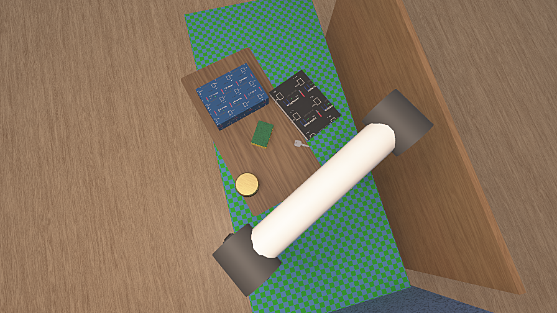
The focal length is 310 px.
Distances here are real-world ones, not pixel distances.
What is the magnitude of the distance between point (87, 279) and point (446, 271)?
1.902 metres

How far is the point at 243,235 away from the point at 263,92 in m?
0.682

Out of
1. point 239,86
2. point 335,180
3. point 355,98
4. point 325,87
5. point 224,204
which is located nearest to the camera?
point 335,180

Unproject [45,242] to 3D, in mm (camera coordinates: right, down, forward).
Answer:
(-1409, 520, 1895)

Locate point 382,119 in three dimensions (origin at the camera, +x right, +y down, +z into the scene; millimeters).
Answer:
(200, -71, 606)

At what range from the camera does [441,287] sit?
192.2cm

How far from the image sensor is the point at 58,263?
6.133 ft

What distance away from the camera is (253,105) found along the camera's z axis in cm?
114.3

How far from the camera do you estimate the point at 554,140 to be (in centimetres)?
219.3

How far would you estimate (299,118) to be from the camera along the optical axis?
46.21 inches

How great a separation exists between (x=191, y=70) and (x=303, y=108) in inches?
52.04

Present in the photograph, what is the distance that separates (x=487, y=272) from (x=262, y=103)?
89.0 centimetres

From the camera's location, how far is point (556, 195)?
2.096 m

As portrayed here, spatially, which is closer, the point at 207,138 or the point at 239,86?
the point at 239,86

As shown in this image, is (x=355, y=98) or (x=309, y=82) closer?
(x=309, y=82)

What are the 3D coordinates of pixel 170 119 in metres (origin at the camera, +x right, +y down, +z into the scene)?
(-0.728, -0.250, 2.119)

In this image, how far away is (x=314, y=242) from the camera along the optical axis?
3.572ft

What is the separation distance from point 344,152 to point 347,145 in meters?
0.022

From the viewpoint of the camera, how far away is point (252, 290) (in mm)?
568

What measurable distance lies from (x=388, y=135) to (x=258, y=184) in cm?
58.6

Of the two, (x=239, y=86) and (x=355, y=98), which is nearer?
(x=239, y=86)

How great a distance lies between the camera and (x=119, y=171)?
2.020m

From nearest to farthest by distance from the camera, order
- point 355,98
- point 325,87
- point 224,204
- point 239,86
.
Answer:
1. point 239,86
2. point 325,87
3. point 355,98
4. point 224,204
